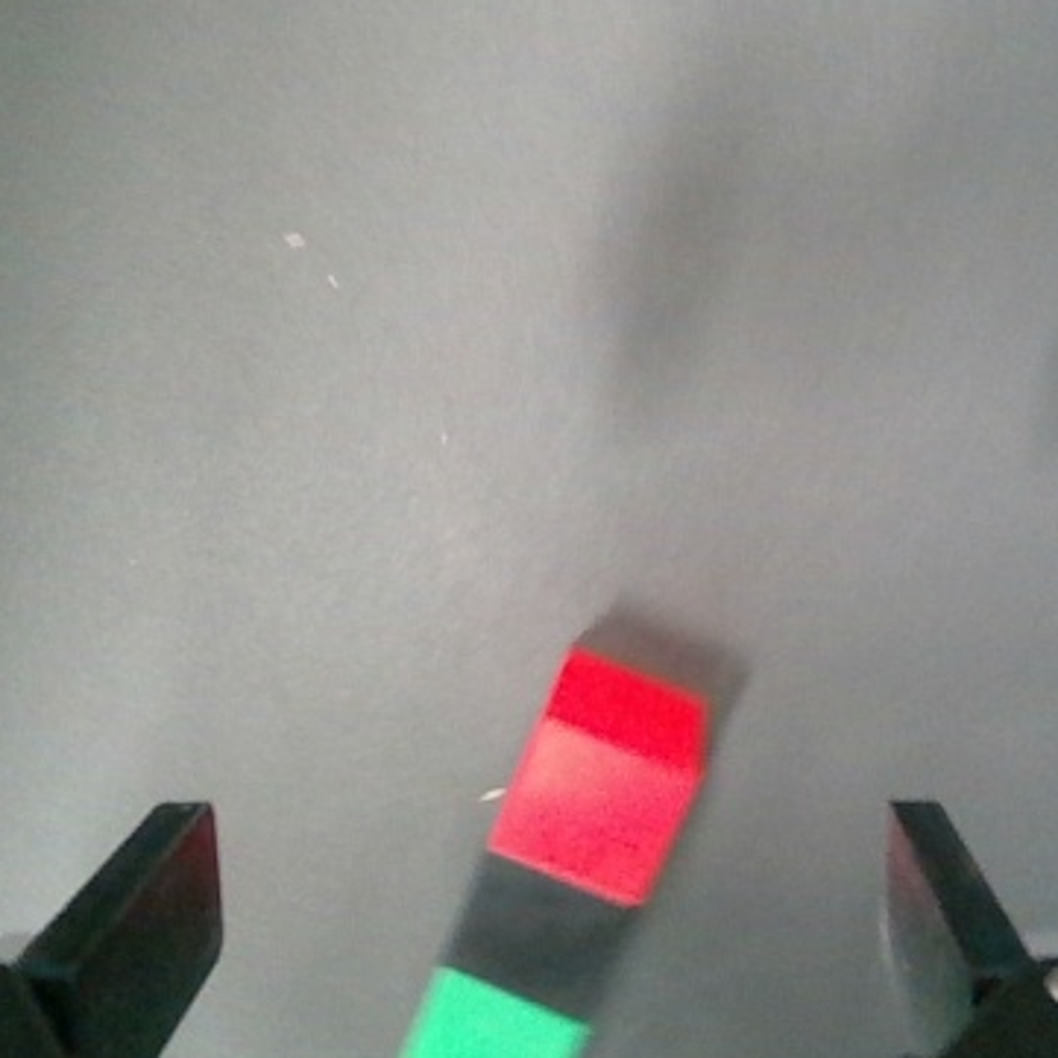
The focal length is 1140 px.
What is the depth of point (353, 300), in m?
0.257
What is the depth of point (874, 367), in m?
0.244
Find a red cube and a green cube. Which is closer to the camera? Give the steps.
Red cube: at (611, 769), depth: about 23.8 cm
Green cube: at (487, 1053), depth: about 27.2 cm
Depths: 23.8 < 27.2
Closer to the camera: red cube
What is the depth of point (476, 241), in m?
0.250
